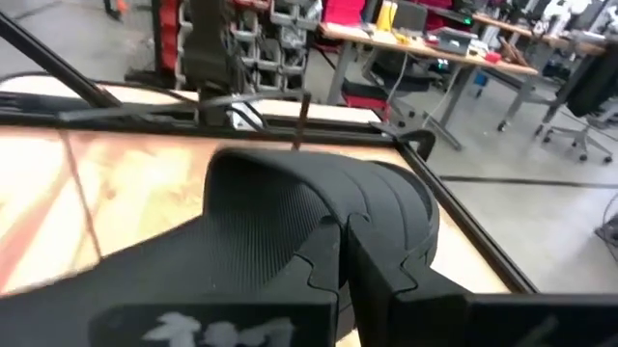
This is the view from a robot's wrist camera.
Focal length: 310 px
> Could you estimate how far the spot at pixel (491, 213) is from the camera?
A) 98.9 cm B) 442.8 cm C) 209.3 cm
C)
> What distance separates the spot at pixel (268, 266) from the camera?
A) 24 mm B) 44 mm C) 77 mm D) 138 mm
D)
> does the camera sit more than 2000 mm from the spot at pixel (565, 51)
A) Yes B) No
A)
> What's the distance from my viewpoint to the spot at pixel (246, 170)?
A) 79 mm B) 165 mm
B)
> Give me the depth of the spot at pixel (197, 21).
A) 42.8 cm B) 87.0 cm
A)
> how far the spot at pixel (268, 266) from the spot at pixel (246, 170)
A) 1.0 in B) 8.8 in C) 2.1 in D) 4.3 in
C)
